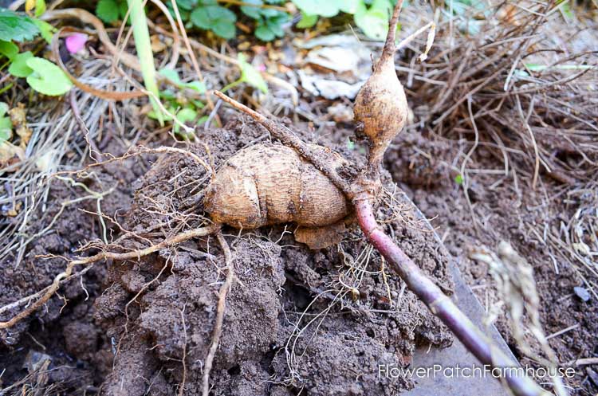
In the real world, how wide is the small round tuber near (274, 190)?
4.2 cm.

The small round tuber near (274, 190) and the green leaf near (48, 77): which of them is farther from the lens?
The green leaf.

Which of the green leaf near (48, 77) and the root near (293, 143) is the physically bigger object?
The root.

